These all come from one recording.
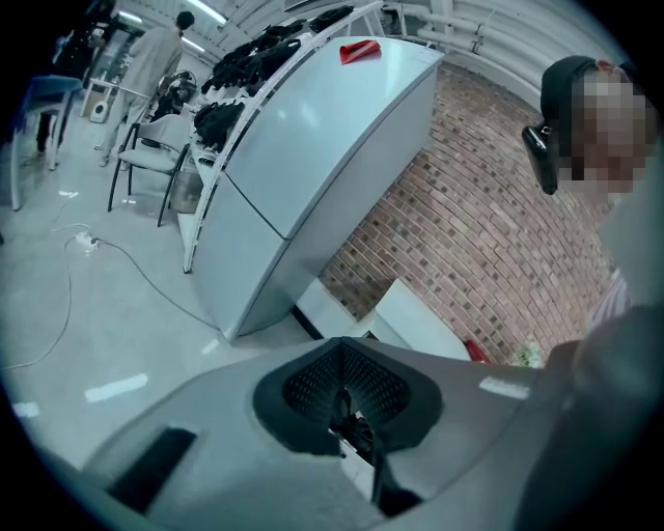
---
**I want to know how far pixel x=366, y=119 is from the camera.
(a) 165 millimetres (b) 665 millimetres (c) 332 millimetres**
(c)

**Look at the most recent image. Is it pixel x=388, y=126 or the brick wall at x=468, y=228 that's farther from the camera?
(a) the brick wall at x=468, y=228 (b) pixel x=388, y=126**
(a)

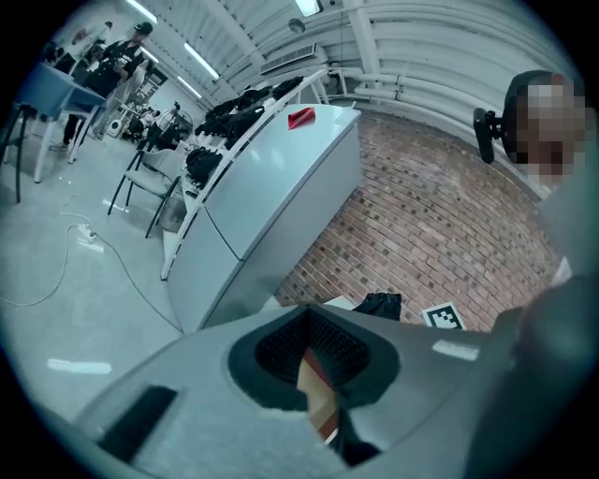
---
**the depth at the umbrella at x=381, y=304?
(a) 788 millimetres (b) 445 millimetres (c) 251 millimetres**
(c)

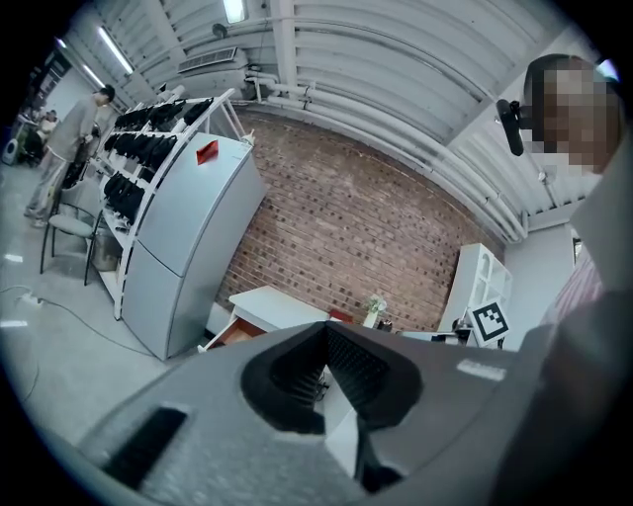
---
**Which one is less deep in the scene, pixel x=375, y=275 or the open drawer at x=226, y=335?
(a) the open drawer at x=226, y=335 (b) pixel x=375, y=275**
(a)

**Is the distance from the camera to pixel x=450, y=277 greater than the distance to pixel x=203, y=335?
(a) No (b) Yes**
(b)

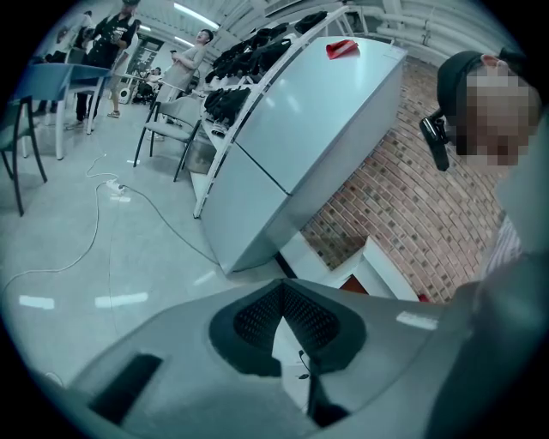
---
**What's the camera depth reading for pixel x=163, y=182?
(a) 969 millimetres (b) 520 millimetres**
(a)

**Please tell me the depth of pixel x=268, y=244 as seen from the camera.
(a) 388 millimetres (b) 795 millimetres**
(b)

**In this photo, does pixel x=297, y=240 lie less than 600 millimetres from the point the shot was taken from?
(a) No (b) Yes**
(a)

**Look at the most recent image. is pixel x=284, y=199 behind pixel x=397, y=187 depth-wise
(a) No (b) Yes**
(a)

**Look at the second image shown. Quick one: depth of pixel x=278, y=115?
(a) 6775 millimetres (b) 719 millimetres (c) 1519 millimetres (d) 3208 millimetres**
(b)

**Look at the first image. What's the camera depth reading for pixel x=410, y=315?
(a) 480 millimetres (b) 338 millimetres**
(a)

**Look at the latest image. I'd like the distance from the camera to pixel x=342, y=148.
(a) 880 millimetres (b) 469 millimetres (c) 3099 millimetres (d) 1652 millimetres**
(b)

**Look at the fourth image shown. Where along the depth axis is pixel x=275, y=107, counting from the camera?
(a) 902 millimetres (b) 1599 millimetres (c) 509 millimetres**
(c)

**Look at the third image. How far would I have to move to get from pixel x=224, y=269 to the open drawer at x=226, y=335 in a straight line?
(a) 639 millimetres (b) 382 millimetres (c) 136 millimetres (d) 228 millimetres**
(a)

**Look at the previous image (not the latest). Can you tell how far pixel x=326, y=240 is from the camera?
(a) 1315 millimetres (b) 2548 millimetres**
(a)

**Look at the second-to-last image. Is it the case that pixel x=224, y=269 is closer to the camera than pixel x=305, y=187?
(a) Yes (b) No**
(a)

